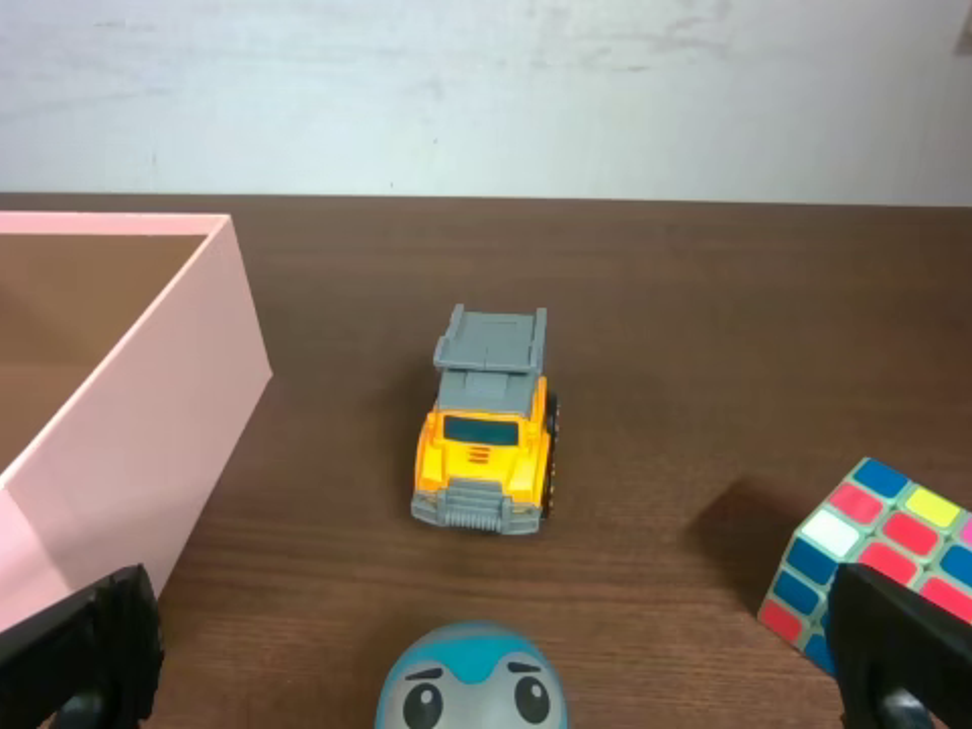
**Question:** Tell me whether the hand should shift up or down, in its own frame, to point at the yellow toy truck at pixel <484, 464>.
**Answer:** down

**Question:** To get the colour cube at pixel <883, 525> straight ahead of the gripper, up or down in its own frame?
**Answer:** down

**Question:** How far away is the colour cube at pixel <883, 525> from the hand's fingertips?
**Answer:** 0.199 m

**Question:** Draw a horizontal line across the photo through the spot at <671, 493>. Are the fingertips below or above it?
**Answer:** below

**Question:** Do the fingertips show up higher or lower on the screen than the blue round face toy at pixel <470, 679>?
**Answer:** higher

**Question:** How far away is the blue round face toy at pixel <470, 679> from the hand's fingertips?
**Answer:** 0.107 m

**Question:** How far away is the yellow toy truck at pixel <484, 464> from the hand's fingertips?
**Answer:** 0.180 m

